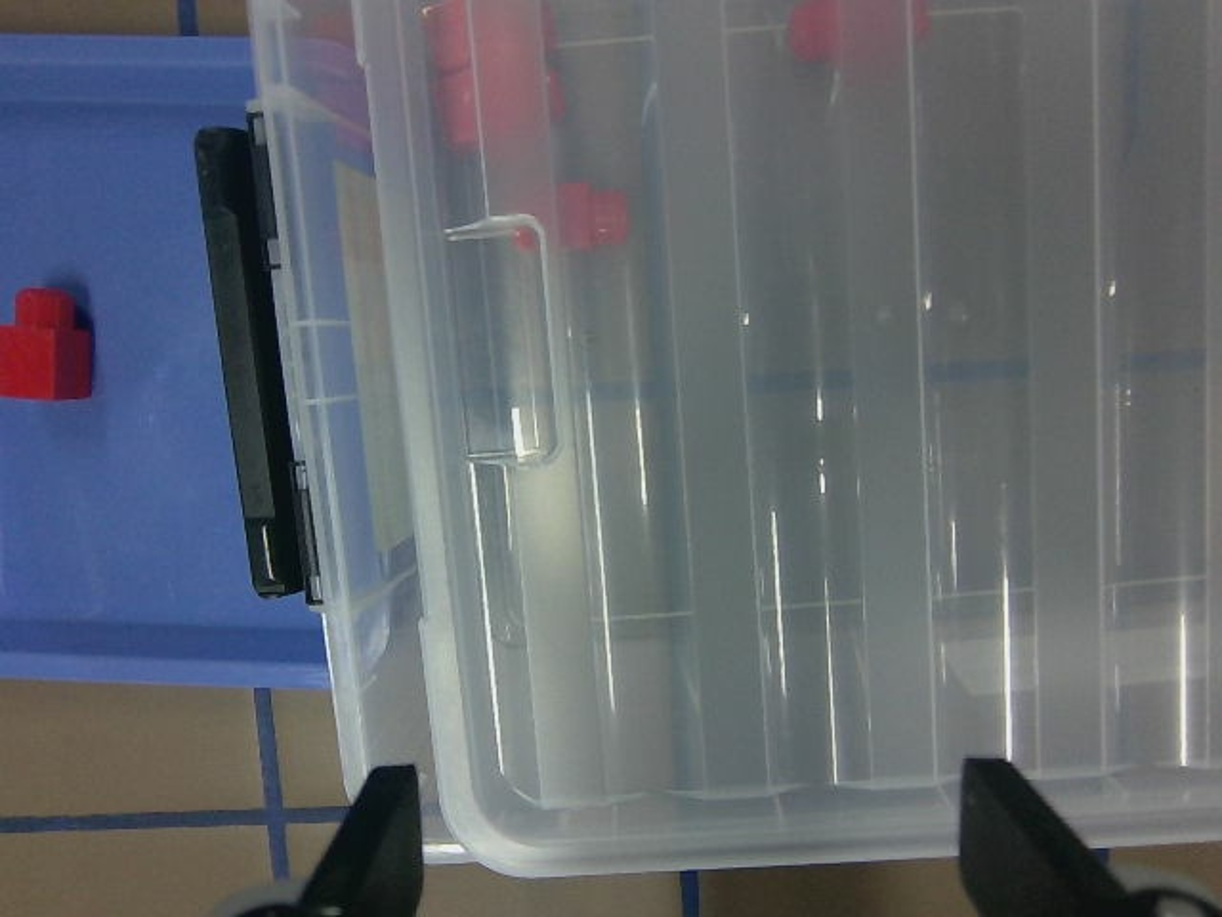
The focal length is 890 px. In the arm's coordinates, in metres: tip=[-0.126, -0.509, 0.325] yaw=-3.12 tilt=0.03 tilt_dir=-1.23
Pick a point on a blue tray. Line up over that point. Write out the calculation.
Blue tray: pixel (125, 574)
Where the gripper would land: (648, 514)
Error right in the image ≈ -0.294 m
Error up in the image ≈ -0.029 m
Image right, in the arm's axes = (cos(yaw), sin(yaw)) = (cos(-3.12), sin(-3.12)) = (-1.000, -0.022)
Image up, in the arm's axes = (-sin(yaw), cos(yaw)) = (0.022, -1.000)
Move = error right * image right + error up * image up = -0.294 * (-1.000, -0.022) + (-0.029) * (0.022, -1.000) = (0.293, 0.035) m
Target = tip + move = (-0.126, -0.509) + (0.293, 0.035) = (0.167, -0.474) m
Length of the move = sqrt(0.293^2 + 0.035^2) = 0.295 m
Lined up before moving (within 0.02 m)? 0.295 >= 0.02, so no
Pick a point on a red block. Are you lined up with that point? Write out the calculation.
Red block: pixel (44, 348)
Where the gripper would land: (648, 514)
Error right in the image ≈ -0.306 m
Error up in the image ≈ 0.096 m
Image right, in the arm's axes = (cos(yaw), sin(yaw)) = (cos(-3.12), sin(-3.12)) = (-1.000, -0.022)
Image up, in the arm's axes = (-sin(yaw), cos(yaw)) = (0.022, -1.000)
Move = error right * image right + error up * image up = -0.306 * (-1.000, -0.022) + 0.096 * (0.022, -1.000) = (0.308, -0.089) m
Target = tip + move = (-0.126, -0.509) + (0.308, -0.089) = (0.182, -0.598) m
Length of the move = sqrt(0.308^2 + (-0.089)^2) = 0.321 m
Lined up (within 0.02 m)? 0.321 >= 0.02, so no
